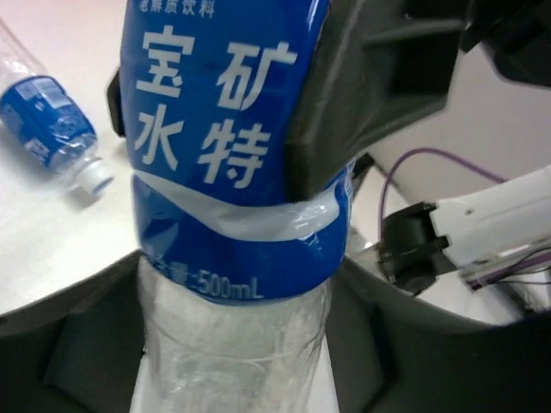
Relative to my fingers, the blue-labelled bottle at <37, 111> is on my left.
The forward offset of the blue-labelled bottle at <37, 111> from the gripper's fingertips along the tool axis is 7.6 in.
